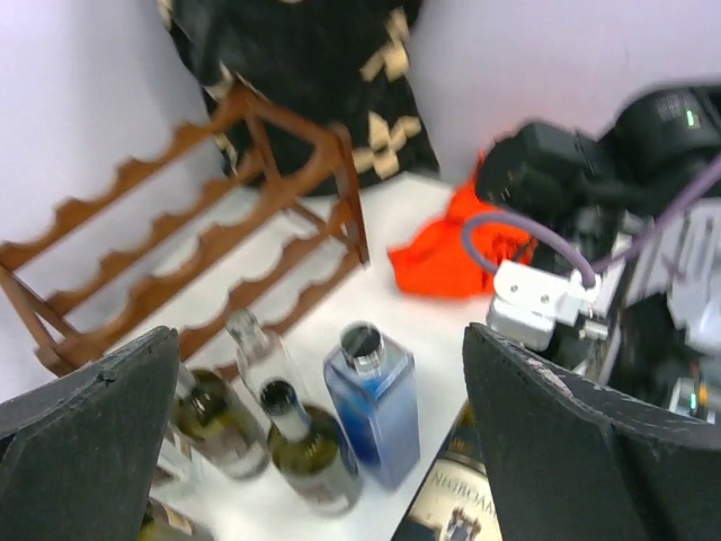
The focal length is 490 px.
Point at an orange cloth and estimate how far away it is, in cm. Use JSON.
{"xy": [438, 273], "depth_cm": 72.3}
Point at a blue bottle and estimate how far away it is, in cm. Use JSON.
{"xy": [368, 365], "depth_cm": 37.9}
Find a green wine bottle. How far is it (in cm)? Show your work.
Position in the image: (312, 457)
Edges: (278, 468), (337, 424)
Size in pixels = sqrt((337 - 278)^2 + (468 - 424)^2) = 74 px
Actual size: about 6.8 cm
Distance from the camera = focal length * actual size / size in pixels = 490 * 6.8 / 74 = 45.0 cm
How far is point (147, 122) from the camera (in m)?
0.795
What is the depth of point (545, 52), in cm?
69.0
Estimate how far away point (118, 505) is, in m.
0.103
